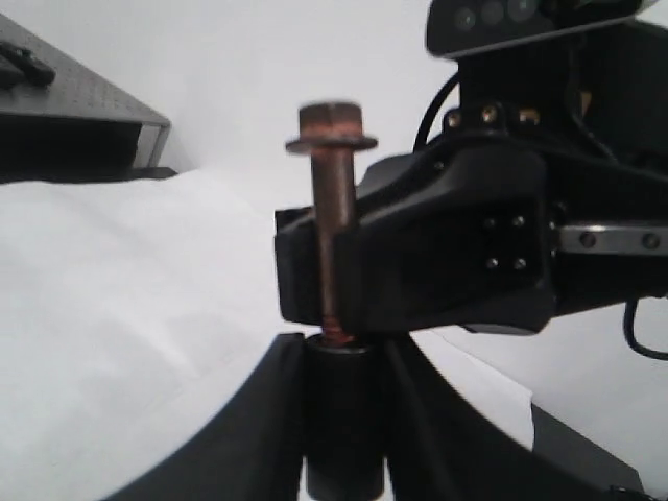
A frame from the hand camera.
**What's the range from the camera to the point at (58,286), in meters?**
0.435 m.

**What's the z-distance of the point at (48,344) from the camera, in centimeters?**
37.5 cm.

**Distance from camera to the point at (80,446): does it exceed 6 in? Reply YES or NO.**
YES.

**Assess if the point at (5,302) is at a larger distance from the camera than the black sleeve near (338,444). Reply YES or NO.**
YES.

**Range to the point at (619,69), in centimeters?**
15.1 cm.

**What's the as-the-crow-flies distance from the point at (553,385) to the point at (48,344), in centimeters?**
56.0 cm.

